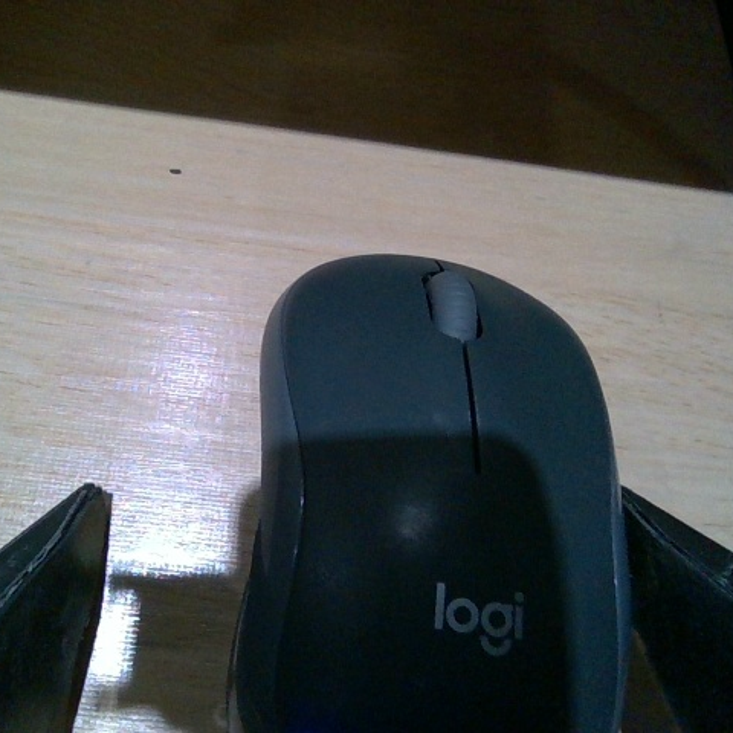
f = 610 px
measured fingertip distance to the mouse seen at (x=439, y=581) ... 0.027 m
